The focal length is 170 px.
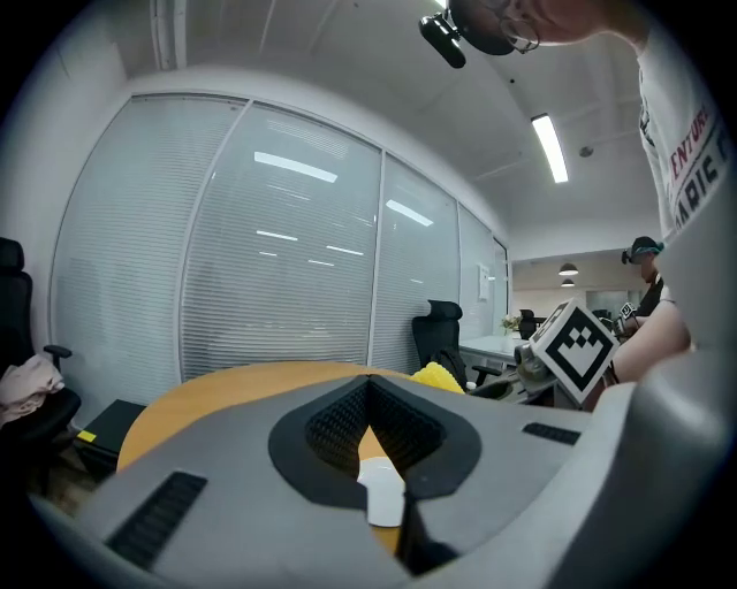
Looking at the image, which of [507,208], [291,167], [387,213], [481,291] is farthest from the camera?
[507,208]

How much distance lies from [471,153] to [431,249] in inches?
89.14

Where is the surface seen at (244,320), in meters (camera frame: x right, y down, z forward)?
(-0.606, 0.140, 0.743)

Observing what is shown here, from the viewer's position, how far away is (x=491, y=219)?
2.38m

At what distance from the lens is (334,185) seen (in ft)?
3.28

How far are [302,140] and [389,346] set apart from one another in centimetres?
151.8

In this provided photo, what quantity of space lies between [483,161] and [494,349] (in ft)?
9.97

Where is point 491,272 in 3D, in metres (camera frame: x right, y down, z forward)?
(1.776, -0.290, 2.206)

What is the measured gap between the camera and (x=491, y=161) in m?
2.10

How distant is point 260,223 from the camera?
2.579 feet

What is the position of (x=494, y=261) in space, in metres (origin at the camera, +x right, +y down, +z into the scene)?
(1.936, -0.467, 2.309)

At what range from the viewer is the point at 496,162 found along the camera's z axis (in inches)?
81.86

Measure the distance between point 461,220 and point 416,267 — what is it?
103.7 centimetres

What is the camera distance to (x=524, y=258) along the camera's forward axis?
103.84 inches

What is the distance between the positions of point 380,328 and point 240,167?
1295 mm

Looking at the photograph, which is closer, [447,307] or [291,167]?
[291,167]

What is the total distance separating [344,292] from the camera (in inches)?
40.28

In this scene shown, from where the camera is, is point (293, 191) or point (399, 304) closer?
point (293, 191)

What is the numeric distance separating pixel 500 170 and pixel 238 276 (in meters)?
3.30

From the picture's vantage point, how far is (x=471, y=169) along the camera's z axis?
84.26 inches

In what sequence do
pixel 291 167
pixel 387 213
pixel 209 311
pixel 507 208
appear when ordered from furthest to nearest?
pixel 507 208, pixel 387 213, pixel 291 167, pixel 209 311

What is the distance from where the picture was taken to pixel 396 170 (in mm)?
1281
